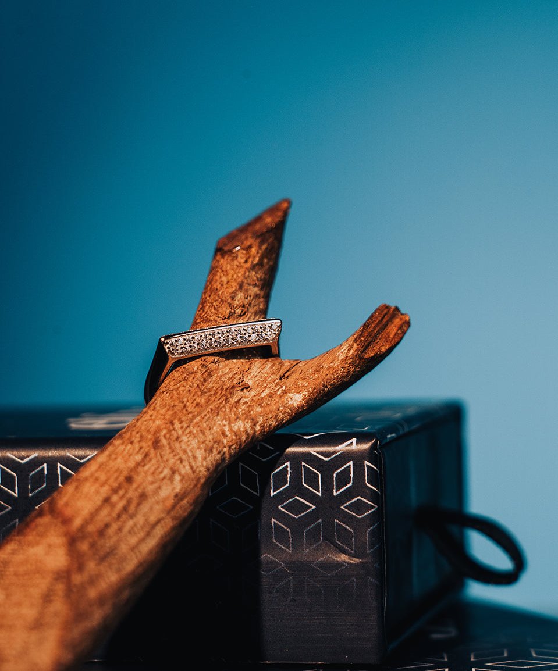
Input: Tell which is farther away: pixel (105, 557) or the row of small gemstones.
Output: The row of small gemstones
Input: Is pixel (242, 388) less than 40 cm away from where the picture was taken? Reply YES or NO.
Output: YES
Input: Work out how far the silver ring is from the camera's viewpoint. A rough figure will do.
Output: 19 cm
Input: From this vantage point, how far off is pixel (195, 337)? A rough figure will do.
Output: 19 cm
